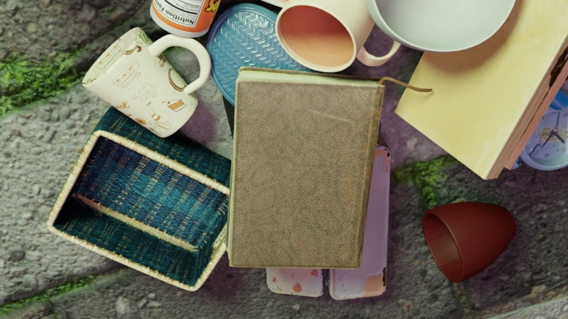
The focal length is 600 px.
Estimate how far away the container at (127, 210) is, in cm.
67.3
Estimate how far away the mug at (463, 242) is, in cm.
71.2
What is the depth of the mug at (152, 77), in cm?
61.5
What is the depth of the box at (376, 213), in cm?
71.6
